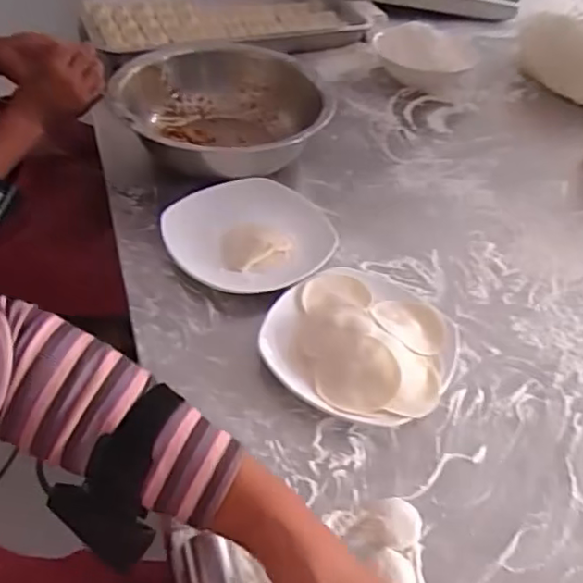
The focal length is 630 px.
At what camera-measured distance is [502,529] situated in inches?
19.64

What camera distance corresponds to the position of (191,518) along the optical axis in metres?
0.395

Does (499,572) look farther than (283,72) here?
No

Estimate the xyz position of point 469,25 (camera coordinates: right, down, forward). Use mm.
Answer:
(346, -517, 1216)

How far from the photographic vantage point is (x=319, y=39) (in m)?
1.069

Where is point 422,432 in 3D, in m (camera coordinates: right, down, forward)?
(0.118, 0.127, 0.562)

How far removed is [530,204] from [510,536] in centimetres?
46.8

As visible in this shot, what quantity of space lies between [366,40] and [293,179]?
1.375ft

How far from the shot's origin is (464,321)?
665 millimetres

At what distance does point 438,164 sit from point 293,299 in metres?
0.351

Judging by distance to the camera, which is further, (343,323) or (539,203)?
(539,203)

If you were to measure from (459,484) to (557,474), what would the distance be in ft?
0.295

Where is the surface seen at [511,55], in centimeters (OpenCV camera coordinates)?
(42.2, -45.4, 120.0)

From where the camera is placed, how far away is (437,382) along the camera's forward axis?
0.575 m

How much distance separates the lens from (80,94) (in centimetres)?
75.4

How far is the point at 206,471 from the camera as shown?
38.4cm

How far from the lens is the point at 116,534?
413 millimetres

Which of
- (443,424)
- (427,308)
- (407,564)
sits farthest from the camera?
(427,308)

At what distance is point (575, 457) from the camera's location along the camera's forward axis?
0.554 meters

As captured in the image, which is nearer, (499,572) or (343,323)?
(499,572)

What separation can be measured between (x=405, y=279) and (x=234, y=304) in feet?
0.640

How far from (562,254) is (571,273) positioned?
1.24 inches

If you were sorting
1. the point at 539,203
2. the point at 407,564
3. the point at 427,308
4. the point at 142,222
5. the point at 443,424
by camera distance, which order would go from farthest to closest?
the point at 539,203 → the point at 142,222 → the point at 427,308 → the point at 443,424 → the point at 407,564
